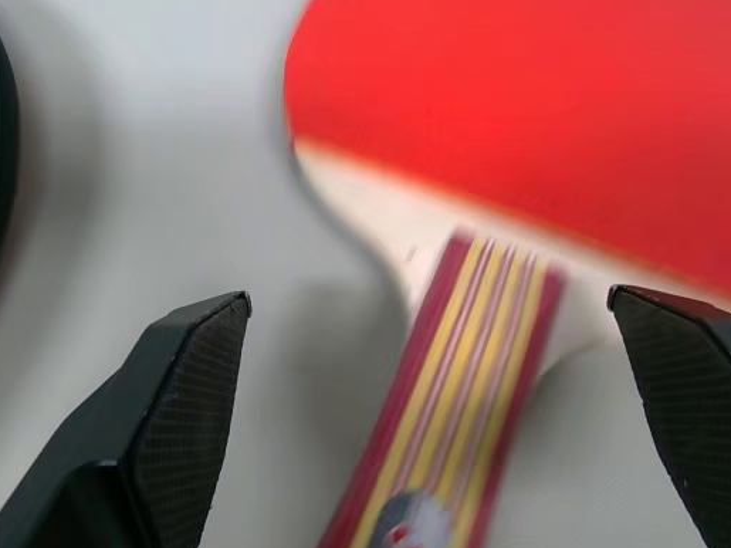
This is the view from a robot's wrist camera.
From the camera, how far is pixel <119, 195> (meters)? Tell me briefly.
The camera is separated from pixel <119, 195> by 0.154 meters.
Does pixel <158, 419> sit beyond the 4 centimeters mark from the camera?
Yes.
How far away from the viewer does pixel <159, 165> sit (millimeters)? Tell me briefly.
Pixel <159, 165> is at a depth of 158 millimeters.
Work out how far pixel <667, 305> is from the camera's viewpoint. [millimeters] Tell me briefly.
The distance between the lens and pixel <667, 305> is 86 millimeters.
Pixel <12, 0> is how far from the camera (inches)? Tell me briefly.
Pixel <12, 0> lies at roughly 7.0 inches from the camera.
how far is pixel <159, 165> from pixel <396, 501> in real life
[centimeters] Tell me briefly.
In the real scene, pixel <396, 501> and pixel <159, 165> are separated by 11.2 centimeters, point to point.
